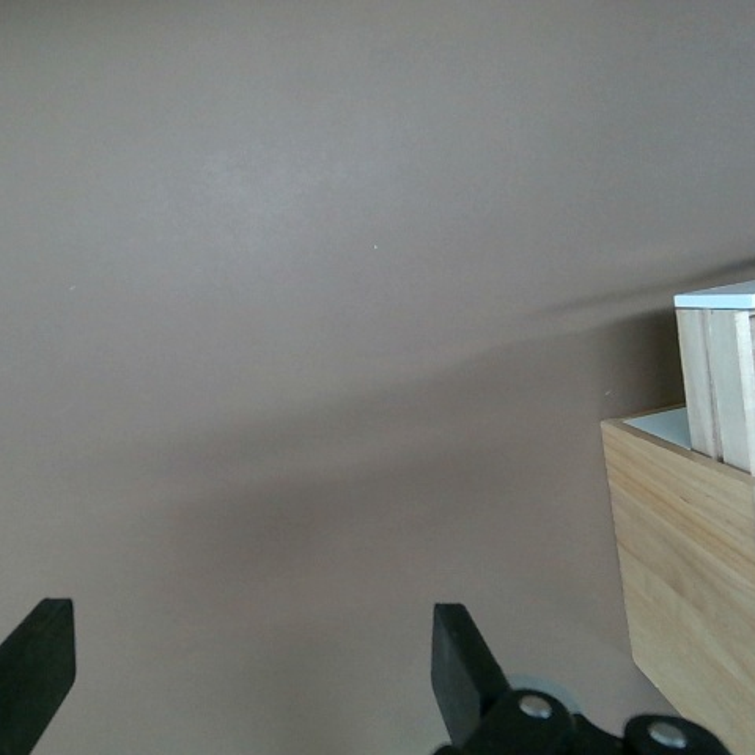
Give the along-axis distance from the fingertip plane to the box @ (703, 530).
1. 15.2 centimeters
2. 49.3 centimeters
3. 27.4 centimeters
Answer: 3.
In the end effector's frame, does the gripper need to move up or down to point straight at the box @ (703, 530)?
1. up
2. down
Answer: 2.
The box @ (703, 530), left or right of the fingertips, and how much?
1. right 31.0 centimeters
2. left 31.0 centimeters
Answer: 1.
